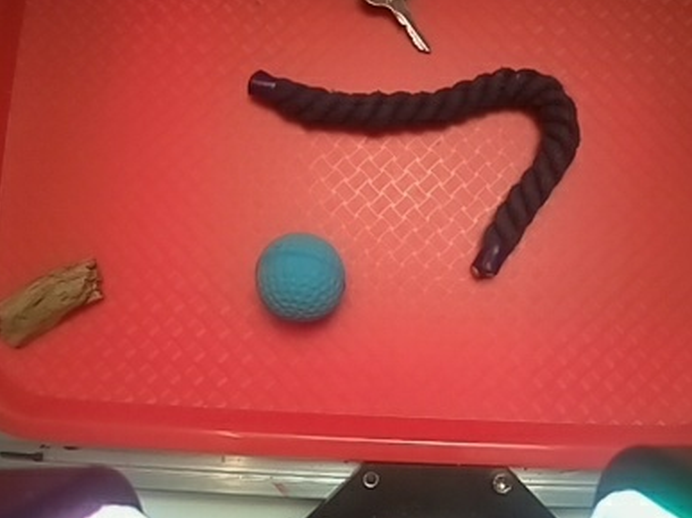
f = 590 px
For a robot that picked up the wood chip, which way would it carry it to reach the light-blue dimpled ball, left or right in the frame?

right

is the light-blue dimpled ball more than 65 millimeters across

no

